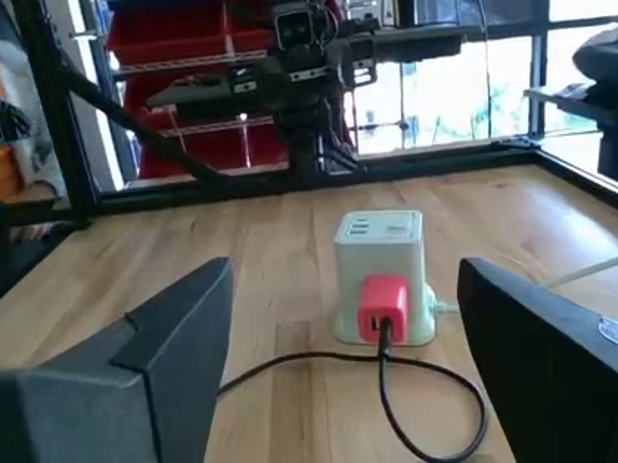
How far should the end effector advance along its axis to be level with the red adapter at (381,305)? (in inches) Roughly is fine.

That'd be 7 inches.

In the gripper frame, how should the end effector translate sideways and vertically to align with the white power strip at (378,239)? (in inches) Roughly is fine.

Go 2 inches right and 4 inches down.

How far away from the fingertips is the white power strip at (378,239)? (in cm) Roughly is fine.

roughly 26 centimeters

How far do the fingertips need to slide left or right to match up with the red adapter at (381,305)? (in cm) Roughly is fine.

Close to 4 centimeters right.

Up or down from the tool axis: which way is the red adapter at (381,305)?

It's down in the gripper's frame.

